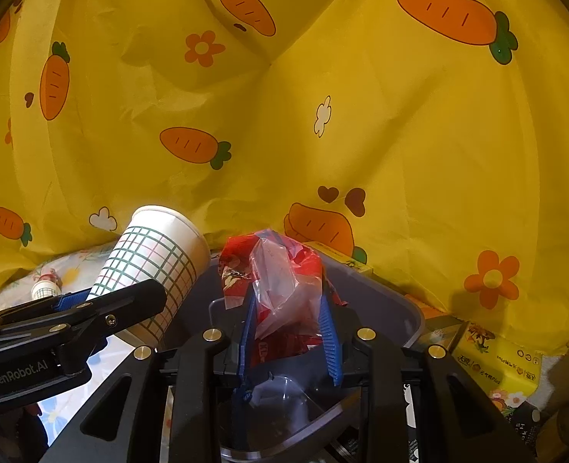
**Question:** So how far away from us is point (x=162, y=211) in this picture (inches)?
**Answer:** 5.4 in

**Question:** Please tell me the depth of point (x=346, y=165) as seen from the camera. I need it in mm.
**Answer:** 350 mm

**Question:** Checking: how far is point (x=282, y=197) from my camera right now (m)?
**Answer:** 0.515 m

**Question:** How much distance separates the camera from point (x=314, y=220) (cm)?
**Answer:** 44.6 cm

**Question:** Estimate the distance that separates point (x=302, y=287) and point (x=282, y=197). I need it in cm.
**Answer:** 42.6 cm

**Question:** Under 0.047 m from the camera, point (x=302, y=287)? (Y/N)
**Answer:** N

